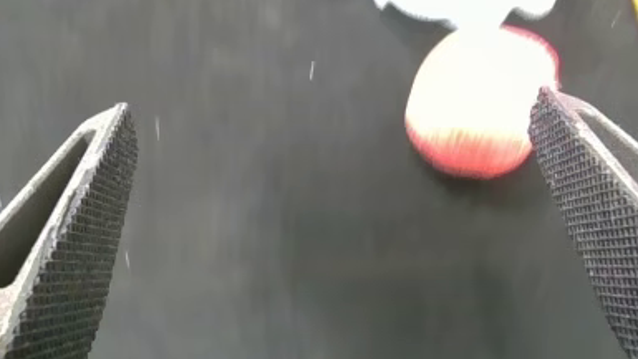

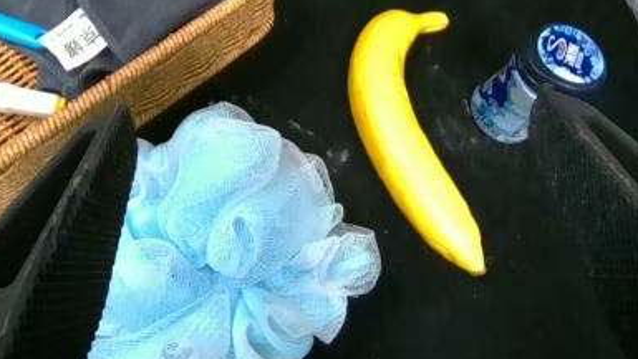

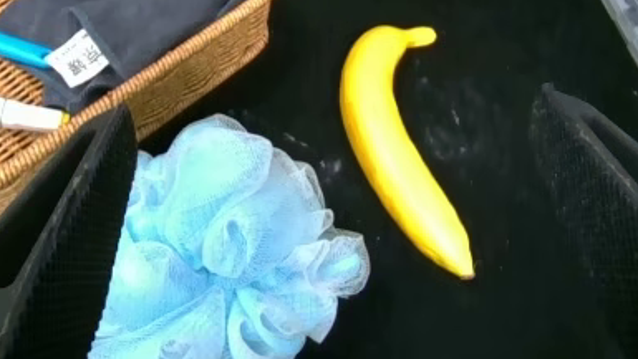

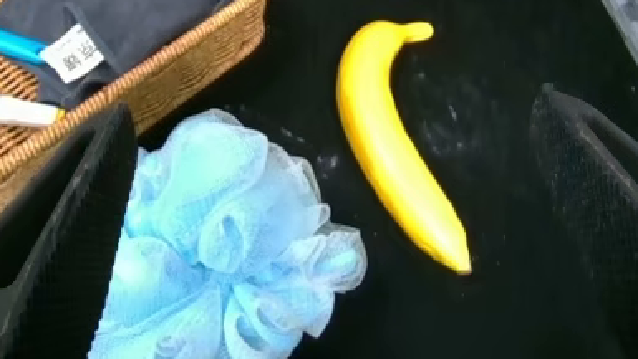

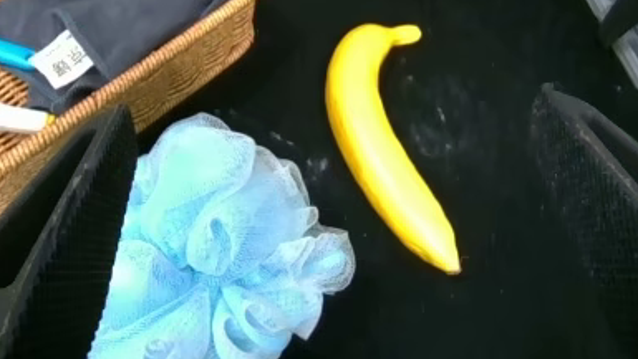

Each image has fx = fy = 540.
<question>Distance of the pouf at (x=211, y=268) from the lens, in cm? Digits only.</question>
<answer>22.9</answer>
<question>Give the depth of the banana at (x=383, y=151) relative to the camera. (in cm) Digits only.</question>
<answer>34.4</answer>
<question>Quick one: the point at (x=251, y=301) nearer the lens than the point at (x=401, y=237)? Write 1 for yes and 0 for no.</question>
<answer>1</answer>
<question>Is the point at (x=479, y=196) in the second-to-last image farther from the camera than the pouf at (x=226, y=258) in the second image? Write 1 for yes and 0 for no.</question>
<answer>1</answer>
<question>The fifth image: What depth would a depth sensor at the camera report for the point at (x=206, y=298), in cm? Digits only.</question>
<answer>23.2</answer>
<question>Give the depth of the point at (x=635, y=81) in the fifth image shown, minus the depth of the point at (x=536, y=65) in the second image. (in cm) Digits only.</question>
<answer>13.4</answer>
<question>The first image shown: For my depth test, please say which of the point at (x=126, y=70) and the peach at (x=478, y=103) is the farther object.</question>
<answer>point at (x=126, y=70)</answer>
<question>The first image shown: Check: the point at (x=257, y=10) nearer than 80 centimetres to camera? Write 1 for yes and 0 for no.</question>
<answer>1</answer>
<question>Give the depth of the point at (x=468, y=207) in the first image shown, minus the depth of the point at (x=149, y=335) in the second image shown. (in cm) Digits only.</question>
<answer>8.3</answer>
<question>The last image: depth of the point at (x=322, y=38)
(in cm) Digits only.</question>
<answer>39.9</answer>
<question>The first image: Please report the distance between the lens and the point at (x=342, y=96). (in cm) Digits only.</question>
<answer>31.5</answer>
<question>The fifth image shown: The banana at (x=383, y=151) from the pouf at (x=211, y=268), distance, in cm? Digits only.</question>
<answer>15.4</answer>
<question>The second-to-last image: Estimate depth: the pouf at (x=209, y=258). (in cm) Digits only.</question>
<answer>22.6</answer>
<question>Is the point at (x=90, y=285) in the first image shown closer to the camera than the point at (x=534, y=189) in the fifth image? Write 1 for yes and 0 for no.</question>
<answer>1</answer>
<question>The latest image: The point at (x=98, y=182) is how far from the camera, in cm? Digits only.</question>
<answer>9.7</answer>
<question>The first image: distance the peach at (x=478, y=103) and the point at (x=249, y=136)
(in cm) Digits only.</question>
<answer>12.4</answer>
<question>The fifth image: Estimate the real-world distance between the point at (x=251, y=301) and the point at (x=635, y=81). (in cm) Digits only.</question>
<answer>37.9</answer>
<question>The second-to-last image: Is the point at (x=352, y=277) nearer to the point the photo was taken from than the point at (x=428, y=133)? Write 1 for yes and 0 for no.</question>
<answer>1</answer>
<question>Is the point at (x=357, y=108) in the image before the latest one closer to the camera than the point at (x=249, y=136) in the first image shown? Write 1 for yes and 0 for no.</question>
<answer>0</answer>
